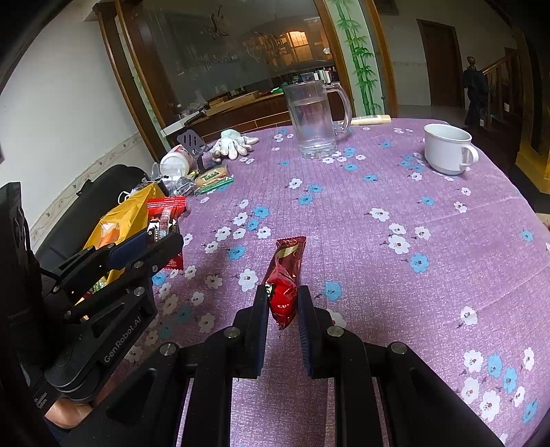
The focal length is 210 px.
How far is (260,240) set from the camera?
0.834 feet

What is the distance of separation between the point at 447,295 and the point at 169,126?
1.573m

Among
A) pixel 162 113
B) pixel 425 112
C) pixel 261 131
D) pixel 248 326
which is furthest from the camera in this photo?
pixel 425 112

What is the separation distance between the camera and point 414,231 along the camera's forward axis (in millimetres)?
197

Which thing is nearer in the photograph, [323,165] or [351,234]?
[351,234]

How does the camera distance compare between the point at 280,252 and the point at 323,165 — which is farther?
the point at 323,165

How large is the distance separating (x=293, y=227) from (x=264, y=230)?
0.037 m

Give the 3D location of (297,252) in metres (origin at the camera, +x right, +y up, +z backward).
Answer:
(0.018, -0.017, -0.213)

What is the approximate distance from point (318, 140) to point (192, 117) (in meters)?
1.218

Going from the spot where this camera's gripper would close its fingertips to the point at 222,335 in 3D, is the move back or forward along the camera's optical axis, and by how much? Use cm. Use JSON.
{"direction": "back", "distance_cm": 5.4}

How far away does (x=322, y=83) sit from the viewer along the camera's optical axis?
0.988 ft

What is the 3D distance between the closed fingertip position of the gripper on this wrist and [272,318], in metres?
0.058

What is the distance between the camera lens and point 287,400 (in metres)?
0.119

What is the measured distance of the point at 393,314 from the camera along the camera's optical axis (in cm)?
14.5

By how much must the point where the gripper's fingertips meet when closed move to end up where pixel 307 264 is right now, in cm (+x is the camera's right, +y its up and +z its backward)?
(2.6, 0.8, -7.9)

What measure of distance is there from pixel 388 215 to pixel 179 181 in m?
0.393

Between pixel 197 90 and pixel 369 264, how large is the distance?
5.226 feet

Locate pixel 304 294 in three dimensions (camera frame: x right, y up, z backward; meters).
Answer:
(0.013, -0.031, -0.109)

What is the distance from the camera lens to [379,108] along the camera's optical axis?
101.3 centimetres

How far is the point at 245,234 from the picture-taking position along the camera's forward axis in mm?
270

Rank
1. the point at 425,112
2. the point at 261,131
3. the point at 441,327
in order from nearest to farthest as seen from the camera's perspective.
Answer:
the point at 441,327
the point at 261,131
the point at 425,112

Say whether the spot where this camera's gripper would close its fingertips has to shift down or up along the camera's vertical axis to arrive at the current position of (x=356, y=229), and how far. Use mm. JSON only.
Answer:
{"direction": "up", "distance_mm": 44}

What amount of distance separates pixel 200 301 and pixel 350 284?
0.500 ft

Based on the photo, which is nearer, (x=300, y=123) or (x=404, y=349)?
(x=404, y=349)

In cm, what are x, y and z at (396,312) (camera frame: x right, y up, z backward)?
(9.4, -6.1, -14.5)

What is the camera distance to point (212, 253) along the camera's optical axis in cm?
25.8

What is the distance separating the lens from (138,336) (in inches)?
3.25
